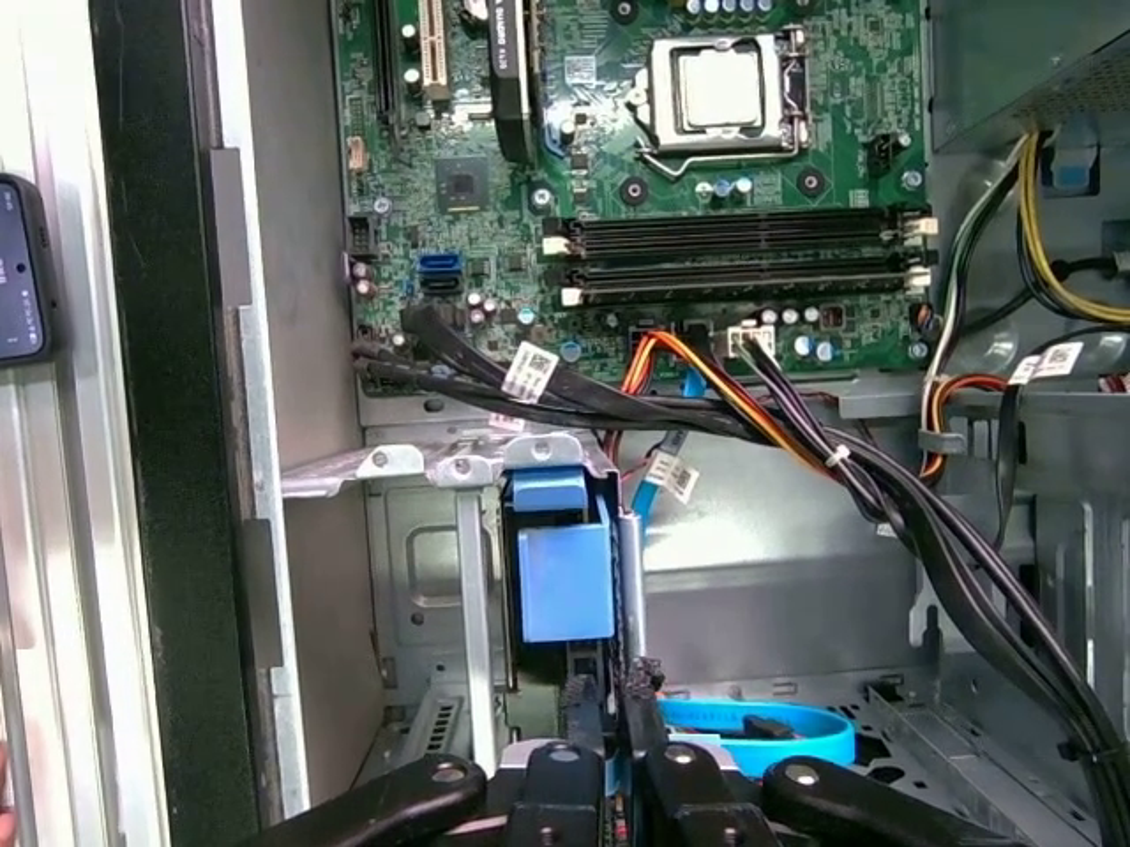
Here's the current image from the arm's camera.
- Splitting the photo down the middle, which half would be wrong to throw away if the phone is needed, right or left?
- left
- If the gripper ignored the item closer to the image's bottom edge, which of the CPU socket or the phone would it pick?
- the CPU socket
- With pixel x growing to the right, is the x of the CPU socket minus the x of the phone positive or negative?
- positive
